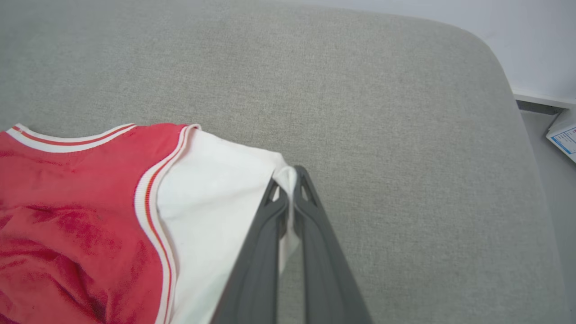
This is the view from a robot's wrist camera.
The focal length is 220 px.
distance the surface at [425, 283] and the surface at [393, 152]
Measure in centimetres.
12.2 cm

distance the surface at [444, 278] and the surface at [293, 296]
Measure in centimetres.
13.4 cm

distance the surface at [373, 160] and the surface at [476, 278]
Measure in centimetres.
13.8 cm

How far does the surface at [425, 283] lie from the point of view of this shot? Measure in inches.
7.3 in

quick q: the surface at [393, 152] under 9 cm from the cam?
no

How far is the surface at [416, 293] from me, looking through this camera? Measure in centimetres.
18.3 cm

